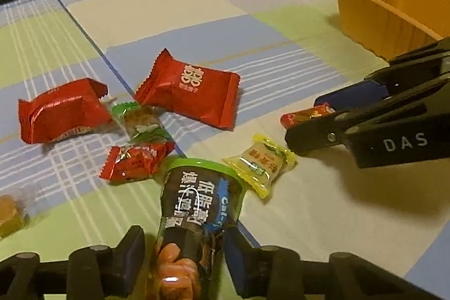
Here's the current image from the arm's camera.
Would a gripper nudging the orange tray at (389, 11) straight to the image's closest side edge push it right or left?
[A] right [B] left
A
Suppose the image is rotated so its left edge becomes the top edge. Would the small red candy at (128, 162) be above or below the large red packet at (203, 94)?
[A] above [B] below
A
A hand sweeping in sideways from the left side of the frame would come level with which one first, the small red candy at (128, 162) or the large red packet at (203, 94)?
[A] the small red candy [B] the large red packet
A
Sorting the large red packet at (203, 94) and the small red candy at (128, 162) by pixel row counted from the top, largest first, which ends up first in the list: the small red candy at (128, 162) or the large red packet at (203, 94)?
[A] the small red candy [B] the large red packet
A
